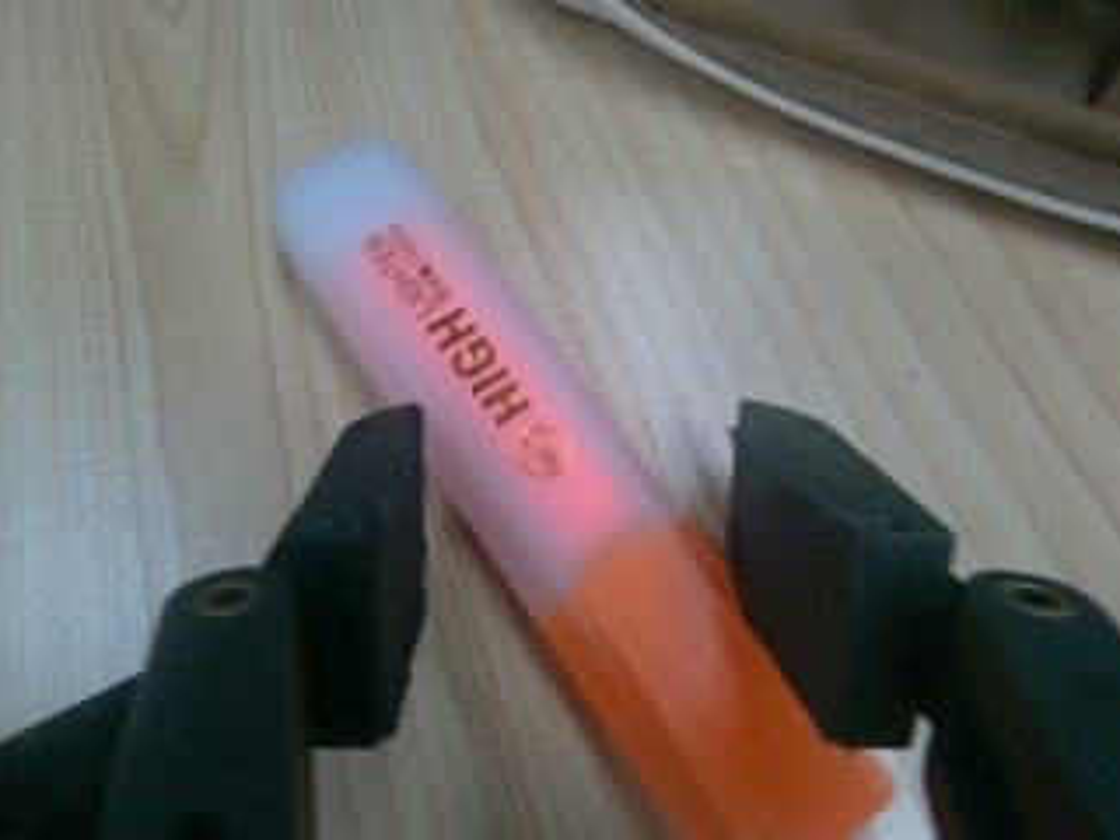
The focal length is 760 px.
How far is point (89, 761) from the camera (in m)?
0.06
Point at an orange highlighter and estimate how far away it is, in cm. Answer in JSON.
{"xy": [610, 565], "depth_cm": 9.6}
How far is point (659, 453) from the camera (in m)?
0.12
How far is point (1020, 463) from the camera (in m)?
0.11
